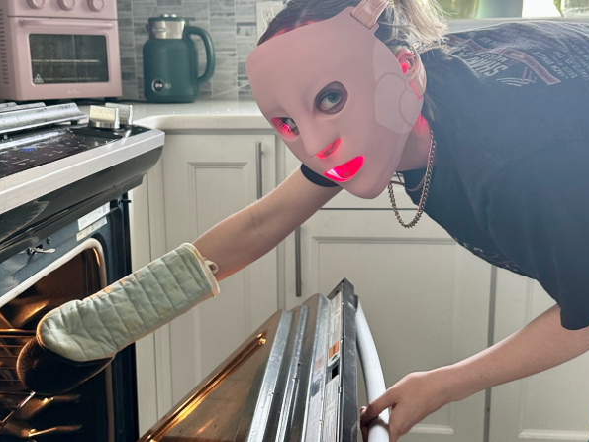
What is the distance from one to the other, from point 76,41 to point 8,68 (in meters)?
0.18

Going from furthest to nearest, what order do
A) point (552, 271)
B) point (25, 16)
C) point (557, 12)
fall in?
point (557, 12) > point (25, 16) > point (552, 271)

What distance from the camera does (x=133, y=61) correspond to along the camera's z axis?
1.88 meters

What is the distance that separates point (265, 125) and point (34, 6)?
54cm

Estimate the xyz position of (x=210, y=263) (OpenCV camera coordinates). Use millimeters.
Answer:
(-95, 48, 761)

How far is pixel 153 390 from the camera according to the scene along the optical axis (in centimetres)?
151

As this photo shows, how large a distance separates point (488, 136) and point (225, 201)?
88 centimetres

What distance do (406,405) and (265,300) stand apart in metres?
0.83

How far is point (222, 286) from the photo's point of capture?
1.48 m

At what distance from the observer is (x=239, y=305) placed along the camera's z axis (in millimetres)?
1498

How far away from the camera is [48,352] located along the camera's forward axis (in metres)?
0.66

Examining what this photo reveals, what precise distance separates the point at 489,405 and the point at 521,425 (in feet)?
0.28

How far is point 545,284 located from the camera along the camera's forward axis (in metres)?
0.63

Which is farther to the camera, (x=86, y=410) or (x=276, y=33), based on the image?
(x=86, y=410)

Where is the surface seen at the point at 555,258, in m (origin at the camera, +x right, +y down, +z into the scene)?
(0.23, 0.03, 0.60)

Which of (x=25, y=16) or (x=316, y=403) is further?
(x=25, y=16)

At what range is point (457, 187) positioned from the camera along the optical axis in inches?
27.7

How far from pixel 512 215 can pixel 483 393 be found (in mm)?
1003

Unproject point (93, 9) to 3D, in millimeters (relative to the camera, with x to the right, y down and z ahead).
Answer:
(-450, -474, 1503)

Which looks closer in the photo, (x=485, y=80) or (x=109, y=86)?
(x=485, y=80)

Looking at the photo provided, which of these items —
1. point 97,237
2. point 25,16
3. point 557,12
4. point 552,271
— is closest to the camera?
point 552,271

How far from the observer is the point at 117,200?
3.37 feet

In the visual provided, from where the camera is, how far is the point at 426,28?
2.26ft
